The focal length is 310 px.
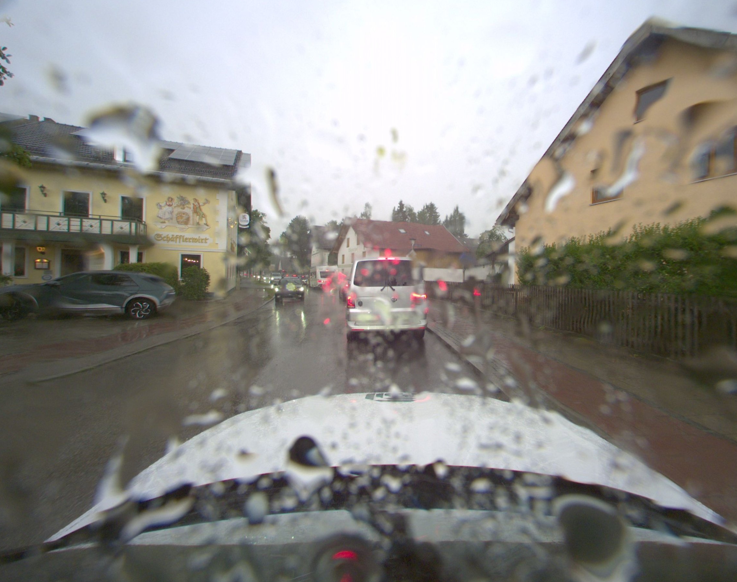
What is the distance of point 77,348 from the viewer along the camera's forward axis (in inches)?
289

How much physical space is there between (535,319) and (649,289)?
3.32 meters

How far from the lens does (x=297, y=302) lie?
1943 centimetres

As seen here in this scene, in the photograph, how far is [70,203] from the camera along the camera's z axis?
16.7 m

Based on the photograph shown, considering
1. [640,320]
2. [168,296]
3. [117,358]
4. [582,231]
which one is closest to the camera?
[640,320]

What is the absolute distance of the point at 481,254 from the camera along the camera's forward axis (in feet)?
109

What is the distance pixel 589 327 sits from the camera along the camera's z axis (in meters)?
6.28

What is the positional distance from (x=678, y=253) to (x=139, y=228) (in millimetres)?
20787

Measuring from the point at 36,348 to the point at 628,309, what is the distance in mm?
11706

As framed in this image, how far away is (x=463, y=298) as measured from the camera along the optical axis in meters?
13.4

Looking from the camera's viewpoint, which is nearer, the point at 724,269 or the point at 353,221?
the point at 724,269

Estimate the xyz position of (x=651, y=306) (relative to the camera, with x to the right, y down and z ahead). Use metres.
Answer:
(4.76, 0.25, 5.01)

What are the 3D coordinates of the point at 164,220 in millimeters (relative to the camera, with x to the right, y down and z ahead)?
(-11255, -3905, 17984)

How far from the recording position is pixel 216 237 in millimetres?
18846

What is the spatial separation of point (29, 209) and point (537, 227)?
23.9 m

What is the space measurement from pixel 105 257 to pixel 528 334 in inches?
753

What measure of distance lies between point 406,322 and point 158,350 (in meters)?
5.37

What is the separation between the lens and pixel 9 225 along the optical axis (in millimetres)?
14931

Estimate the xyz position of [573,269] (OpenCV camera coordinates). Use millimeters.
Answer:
(4692, -498, 6879)

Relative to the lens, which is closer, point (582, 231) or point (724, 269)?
point (724, 269)

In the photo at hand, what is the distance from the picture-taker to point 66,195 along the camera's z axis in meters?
16.7

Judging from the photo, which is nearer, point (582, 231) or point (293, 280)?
point (582, 231)

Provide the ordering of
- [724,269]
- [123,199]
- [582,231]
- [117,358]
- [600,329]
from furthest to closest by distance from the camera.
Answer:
[123,199], [582,231], [117,358], [600,329], [724,269]
